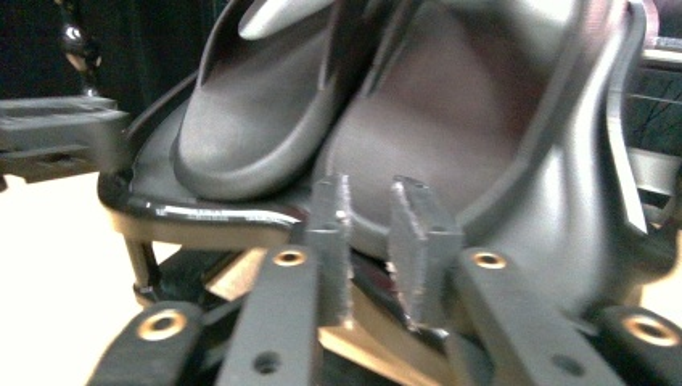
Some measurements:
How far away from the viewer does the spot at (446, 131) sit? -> Close to 18.7 cm.
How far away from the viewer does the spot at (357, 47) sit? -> Close to 19.3 cm.
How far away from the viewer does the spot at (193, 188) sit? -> Close to 17.1 cm.
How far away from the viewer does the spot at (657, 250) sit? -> Close to 9.8 cm.
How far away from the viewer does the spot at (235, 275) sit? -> Close to 28.3 cm.
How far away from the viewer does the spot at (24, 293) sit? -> Close to 25.4 cm.
